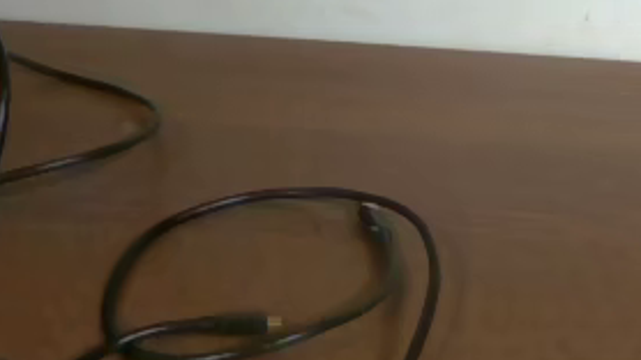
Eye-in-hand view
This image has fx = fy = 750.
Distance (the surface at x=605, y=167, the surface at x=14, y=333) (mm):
345
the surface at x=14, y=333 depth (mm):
350
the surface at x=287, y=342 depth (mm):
340
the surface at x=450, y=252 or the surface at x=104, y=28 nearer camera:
surface at x=450, y=252
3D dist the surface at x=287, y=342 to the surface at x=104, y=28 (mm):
396
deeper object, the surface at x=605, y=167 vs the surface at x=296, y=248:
surface at x=605, y=167
